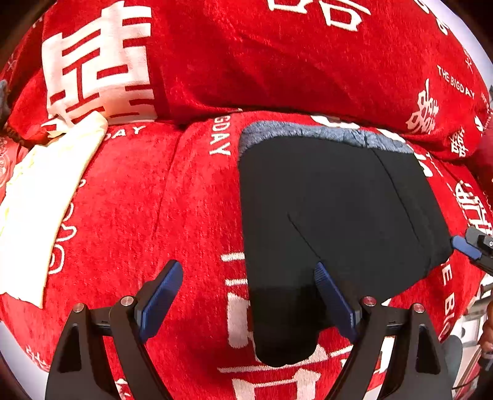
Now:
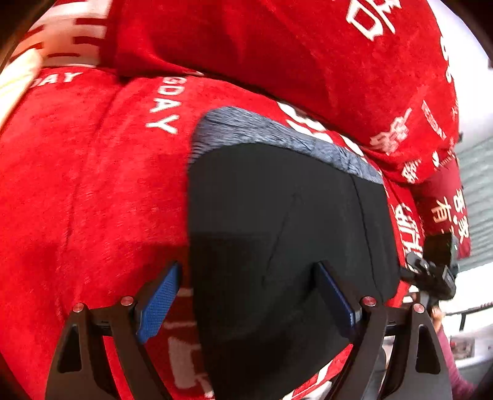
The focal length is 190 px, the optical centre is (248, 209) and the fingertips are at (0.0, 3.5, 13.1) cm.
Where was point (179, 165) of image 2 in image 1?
[234, 173]
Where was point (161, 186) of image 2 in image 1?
[224, 188]
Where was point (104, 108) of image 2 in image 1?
[173, 148]
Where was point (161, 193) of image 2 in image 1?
[224, 193]
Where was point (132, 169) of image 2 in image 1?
[202, 181]
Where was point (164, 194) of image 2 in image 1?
[227, 193]
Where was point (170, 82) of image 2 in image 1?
[219, 121]
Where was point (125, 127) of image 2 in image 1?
[192, 157]
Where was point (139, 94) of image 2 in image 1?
[197, 134]
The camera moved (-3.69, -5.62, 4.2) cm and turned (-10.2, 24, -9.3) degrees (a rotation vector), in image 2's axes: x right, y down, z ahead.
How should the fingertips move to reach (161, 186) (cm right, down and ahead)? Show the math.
Same point in image 1: (224, 188)
Lens distortion: small
With the camera's turn undone = (224, 188) rotated by (10.2, -24, 9.3) degrees = (138, 134)
Shift in y = 134 - 186 = -52 px
Pixels from centre = 134 - 209 = -75 px
Depth = (focal length × move down - pixels from centre × move ahead) / shift = (190 × (-5.62) - (-75) × 4.2) / (-52) = (-1067.8 - (-315)) / (-52) = -752.8 / (-52) = 14.5 cm
Right of the camera ≈ -7.2 cm
Down from the camera ≈ -1.9 cm
From the fingertips = (right, down, depth) - fingertips = (-7.2, -1.9, 14.5) - (0.0, 3.5, 13.1) = (-7.2, -5.4, 1.4) cm
If I closed now, would that point be between the fingertips? no
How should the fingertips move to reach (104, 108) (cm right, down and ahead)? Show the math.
Same point in image 1: (173, 148)
Lens distortion: too large to triangulate
Depth ≈ 16.7 cm
Right of the camera ≈ -18.6 cm
Down from the camera ≈ -13.1 cm
From the fingertips = (right, down, depth) - fingertips = (-18.6, -13.1, 16.7) - (0.0, 3.5, 13.1) = (-18.6, -16.6, 3.6) cm
If I closed now, would that point be between the fingertips? no
